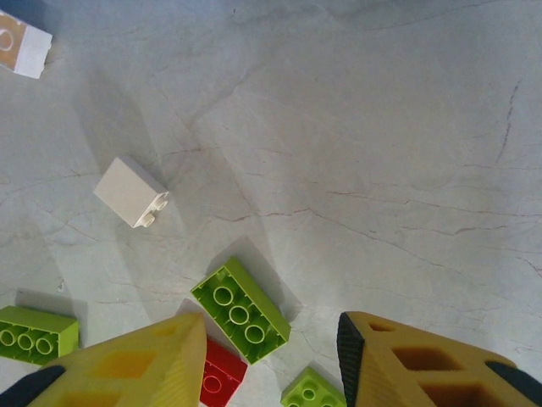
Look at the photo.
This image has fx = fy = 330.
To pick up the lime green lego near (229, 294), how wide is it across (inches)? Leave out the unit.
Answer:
1.4
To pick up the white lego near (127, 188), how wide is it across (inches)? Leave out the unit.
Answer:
1.6
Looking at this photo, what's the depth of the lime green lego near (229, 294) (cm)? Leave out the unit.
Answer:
22.2
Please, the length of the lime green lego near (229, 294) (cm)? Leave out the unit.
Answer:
6.3
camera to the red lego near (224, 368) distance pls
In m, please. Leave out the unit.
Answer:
0.223
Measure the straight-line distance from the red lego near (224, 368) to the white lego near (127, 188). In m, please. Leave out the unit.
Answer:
0.137
